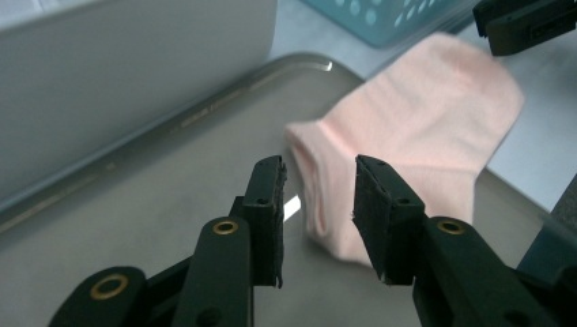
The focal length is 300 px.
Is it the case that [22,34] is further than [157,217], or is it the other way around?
[157,217]

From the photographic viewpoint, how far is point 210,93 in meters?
0.185

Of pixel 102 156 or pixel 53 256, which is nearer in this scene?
pixel 53 256

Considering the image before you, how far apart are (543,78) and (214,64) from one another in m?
0.240

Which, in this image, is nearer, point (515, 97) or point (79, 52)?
point (79, 52)

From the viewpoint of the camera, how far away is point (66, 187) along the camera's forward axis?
0.145m

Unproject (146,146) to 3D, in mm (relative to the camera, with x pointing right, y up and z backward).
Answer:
(-78, 9, -162)

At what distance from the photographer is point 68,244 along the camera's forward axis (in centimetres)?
13.2

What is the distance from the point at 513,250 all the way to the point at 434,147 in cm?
6.4

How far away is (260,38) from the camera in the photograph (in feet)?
0.599

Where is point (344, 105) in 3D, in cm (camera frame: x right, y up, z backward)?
(3.4, 3.4, -17.8)

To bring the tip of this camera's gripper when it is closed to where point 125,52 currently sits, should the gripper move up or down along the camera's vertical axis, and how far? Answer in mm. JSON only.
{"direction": "up", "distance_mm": 54}

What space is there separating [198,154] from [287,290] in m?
0.085

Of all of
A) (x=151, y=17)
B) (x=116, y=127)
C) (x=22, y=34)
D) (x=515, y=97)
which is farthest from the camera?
(x=515, y=97)

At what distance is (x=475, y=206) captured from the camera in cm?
15.6

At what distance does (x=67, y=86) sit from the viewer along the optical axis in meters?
0.120

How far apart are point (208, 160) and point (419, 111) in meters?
0.131

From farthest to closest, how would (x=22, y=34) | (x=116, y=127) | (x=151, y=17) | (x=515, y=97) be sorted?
(x=515, y=97) > (x=116, y=127) > (x=151, y=17) > (x=22, y=34)

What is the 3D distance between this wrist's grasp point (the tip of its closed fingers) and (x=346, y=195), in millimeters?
35

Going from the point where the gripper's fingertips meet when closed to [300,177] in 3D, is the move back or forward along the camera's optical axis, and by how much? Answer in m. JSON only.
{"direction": "forward", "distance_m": 0.047}

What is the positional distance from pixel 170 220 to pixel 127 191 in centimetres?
2.8

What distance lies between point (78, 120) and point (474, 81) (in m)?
0.238

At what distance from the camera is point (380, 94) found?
18.7cm

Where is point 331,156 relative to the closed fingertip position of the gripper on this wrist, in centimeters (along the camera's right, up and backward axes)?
(1.3, 1.0, -4.5)

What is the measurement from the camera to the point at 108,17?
11.1cm

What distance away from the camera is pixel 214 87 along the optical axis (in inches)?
7.28

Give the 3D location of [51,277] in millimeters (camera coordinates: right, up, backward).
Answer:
(-101, -49, -124)
